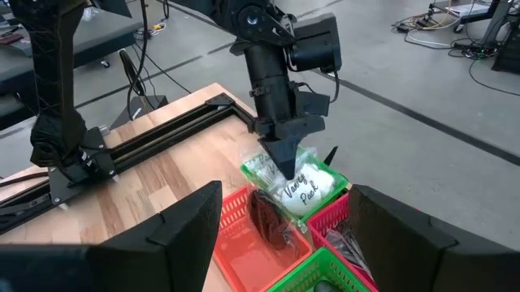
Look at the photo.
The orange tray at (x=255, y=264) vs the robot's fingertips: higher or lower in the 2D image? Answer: In the 2D image, the orange tray at (x=255, y=264) appears lower than the robot's fingertips.
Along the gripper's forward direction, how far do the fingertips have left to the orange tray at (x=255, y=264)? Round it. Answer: The forward offset of the orange tray from the gripper's fingertips along the approach axis is 0.21 meters.
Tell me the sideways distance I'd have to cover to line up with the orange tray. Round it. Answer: To be in line with the orange tray, the fingertips should slide 0.02 meters to the left.
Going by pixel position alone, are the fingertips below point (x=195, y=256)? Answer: No.
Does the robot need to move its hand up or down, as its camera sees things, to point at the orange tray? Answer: In this camera frame, the fingers aim at the orange tray once they move down.
